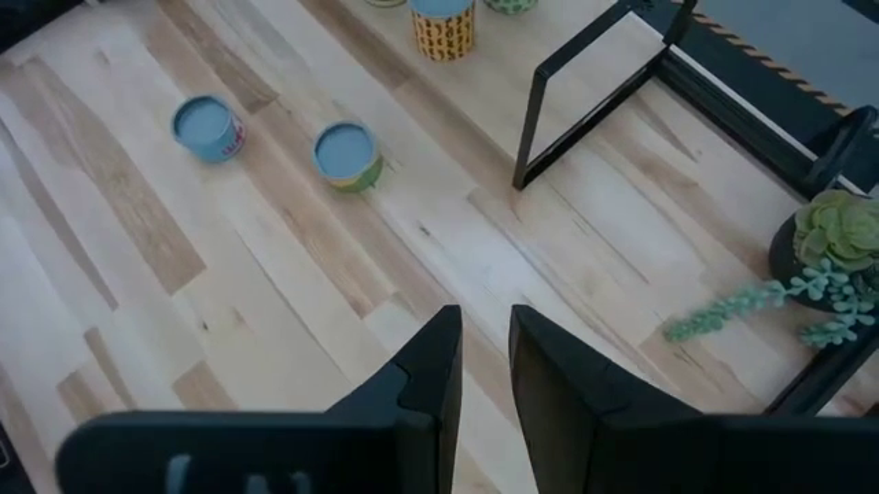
camera depth of the can located at <206, 124>: 47 cm
the can located at <206, 124> real width: 8 cm
